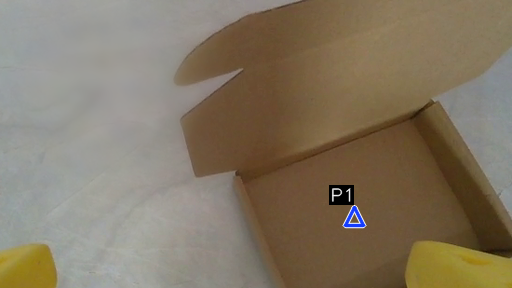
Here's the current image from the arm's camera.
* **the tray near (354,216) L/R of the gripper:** right
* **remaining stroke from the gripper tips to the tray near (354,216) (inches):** 7.8
